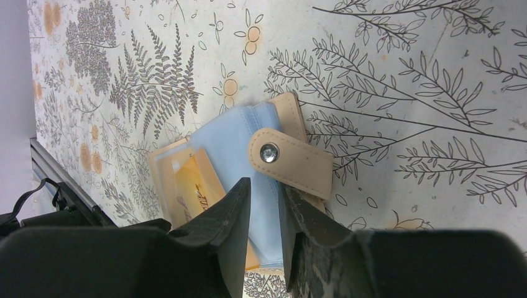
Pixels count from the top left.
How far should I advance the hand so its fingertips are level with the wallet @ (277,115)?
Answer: 3.3 cm along the approach axis.
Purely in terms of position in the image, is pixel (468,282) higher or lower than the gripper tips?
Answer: In the image, pixel (468,282) appears lower than the gripper tips.
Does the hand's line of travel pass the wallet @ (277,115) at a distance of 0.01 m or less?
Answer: No.
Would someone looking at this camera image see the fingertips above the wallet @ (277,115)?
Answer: No.
